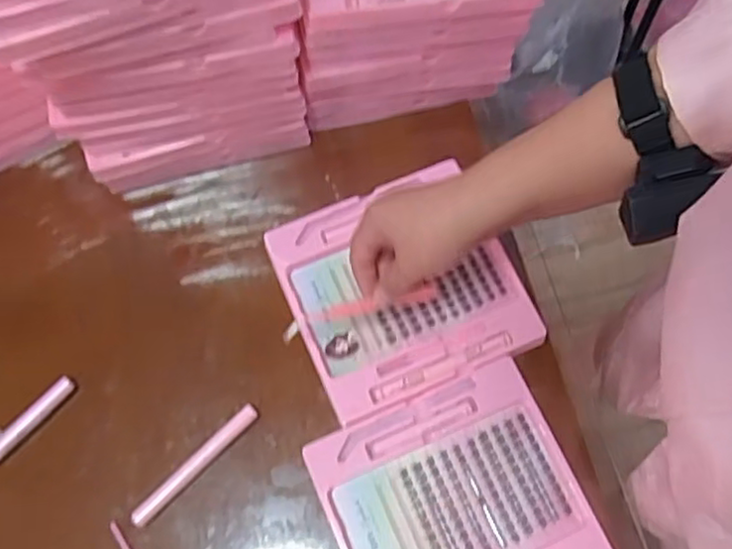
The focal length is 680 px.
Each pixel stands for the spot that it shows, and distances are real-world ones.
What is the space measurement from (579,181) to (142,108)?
36.0cm

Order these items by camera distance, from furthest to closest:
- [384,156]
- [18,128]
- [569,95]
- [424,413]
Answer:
[569,95], [384,156], [18,128], [424,413]

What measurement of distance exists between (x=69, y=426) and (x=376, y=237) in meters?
0.306

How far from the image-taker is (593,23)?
153.2 cm

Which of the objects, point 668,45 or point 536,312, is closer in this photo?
point 668,45

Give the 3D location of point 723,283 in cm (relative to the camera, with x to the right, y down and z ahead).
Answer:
(17.4, 0.5, 32.2)

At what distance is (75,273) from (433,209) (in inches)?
16.56

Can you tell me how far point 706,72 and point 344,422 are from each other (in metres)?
0.363

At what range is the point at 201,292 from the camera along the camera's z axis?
72.6cm

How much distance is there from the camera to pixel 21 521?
0.552 meters

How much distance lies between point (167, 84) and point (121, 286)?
0.791 feet

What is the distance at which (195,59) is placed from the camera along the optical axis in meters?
0.544

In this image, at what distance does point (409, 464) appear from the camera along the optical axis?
55.7 centimetres

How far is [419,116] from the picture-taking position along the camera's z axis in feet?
2.291

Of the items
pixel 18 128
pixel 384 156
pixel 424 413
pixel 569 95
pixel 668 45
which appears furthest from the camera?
pixel 569 95

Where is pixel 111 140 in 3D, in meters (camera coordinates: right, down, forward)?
(-0.215, -0.113, 0.608)

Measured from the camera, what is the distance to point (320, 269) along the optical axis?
0.628 meters

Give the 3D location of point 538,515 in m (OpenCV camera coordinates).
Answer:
(0.141, 0.196, 0.536)

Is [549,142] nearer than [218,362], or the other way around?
[549,142]

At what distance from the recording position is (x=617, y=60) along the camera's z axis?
158.6cm

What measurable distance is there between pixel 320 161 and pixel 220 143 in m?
0.116

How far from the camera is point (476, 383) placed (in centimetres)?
56.6
